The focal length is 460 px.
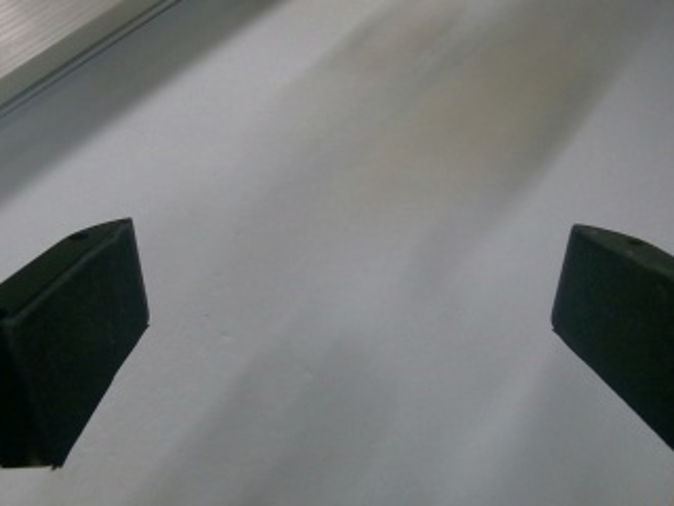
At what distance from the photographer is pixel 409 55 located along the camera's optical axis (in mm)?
204

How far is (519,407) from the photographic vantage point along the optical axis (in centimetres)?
13.1

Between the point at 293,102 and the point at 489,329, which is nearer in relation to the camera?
the point at 489,329

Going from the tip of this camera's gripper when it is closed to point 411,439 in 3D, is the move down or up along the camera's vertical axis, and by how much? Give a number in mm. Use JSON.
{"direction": "down", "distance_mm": 45}

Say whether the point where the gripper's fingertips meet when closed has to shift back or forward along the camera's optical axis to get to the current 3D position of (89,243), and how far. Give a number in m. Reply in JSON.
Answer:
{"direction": "back", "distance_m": 0.033}

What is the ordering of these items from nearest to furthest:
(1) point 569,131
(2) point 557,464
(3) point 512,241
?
(2) point 557,464 → (3) point 512,241 → (1) point 569,131

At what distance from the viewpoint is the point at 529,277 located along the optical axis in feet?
0.50

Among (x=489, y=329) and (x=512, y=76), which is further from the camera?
(x=512, y=76)

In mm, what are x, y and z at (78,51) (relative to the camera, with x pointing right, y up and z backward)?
(-114, 89, -195)

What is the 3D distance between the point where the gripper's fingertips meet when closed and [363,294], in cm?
3.7

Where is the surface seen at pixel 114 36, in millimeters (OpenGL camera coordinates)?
(-104, 101, -207)

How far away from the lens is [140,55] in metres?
0.21

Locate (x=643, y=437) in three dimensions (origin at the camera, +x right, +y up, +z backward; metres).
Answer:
(0.084, -0.051, -0.128)

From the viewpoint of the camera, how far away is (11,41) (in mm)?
189

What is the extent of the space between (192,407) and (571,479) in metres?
0.11

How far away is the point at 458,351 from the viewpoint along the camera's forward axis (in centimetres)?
13.9

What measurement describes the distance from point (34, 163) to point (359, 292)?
14.0 cm

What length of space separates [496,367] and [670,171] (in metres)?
0.11

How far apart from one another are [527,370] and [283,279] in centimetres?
8.0

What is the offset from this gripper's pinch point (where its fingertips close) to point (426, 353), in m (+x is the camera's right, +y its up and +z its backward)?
(0.022, -0.024, -0.026)

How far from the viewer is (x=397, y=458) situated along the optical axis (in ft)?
0.41

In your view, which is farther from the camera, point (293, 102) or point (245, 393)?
point (293, 102)

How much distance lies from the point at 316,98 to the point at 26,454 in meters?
0.16

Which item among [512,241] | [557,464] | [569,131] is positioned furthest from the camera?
[569,131]

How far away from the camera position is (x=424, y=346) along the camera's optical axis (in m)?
0.14

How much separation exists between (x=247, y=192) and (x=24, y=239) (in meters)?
0.08

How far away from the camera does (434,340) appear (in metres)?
0.14
